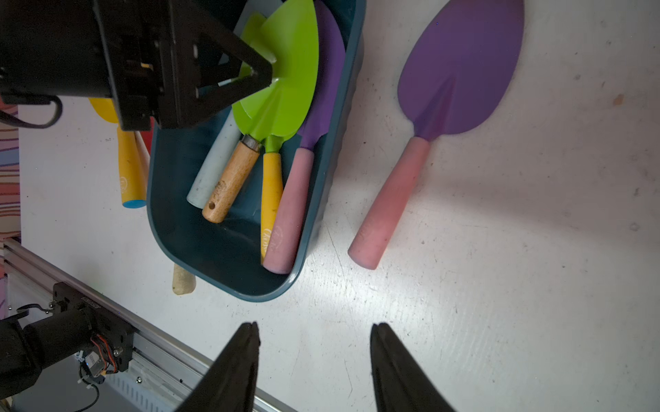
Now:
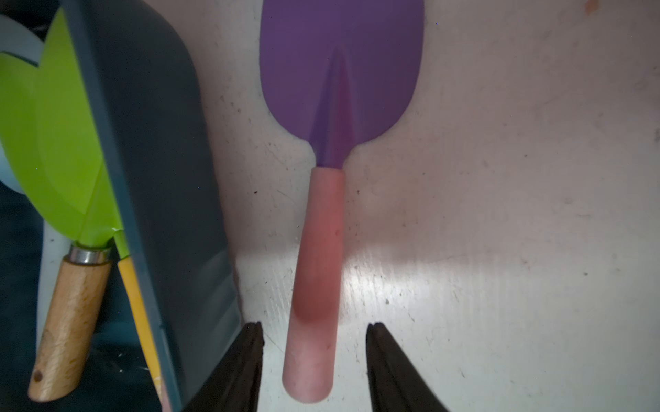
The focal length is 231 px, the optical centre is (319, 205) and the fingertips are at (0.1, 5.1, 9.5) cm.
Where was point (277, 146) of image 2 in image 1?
[391, 119]
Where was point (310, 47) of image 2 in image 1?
[437, 68]
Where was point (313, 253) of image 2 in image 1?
[395, 183]
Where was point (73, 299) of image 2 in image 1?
[239, 165]
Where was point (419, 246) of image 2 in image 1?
[459, 212]
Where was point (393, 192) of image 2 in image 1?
[454, 171]
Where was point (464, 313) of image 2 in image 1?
[472, 267]
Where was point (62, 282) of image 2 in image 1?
[236, 153]
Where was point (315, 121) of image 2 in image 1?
[423, 111]
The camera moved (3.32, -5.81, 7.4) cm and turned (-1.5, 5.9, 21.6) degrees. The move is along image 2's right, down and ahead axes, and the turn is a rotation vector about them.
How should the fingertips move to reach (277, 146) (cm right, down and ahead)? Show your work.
Same point in image 1: (391, 119)
Lens distortion: small
With the camera's turn undone = (391, 119) rotated by (1.5, -5.9, -21.6) degrees = (330, 98)
Parallax in x = 330 - 277 = 53 px
Pixels from centre = 330 - 319 = 11 px
Depth = (focal length * move right - pixels from centre * move ahead) / parallax = (231 * 3.32 - 11 * 7.4) / 53 = (766.92 - 81.4) / 53 = 685.52 / 53 = 12.9 cm
Right of the camera ≈ -2.3 cm
Down from the camera ≈ -3.1 cm
Offset = (right, down, depth) - fingertips = (-2.3, -3.1, 12.9) - (0.1, 5.1, 9.5) = (-2.4, -8.2, 3.4) cm
If I closed now, would that point be between the fingertips? no
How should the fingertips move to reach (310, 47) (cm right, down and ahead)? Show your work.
Same point in image 1: (437, 68)
Lens distortion: small, but non-square pixels can throw off triangulation
Estimated depth ≈ 10.8 cm
Right of the camera ≈ -0.4 cm
Down from the camera ≈ -6.9 cm
Offset = (right, down, depth) - fingertips = (-0.4, -6.9, 10.8) - (0.1, 5.1, 9.5) = (-0.5, -12.0, 1.3) cm
If I closed now, would that point be between the fingertips? no
